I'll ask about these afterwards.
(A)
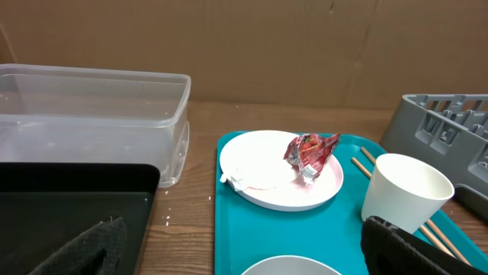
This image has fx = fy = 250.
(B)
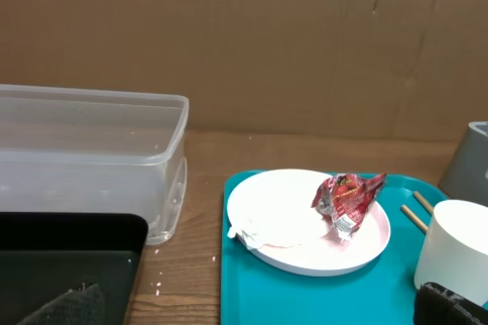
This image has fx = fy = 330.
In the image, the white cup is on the right.
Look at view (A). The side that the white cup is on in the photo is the right.
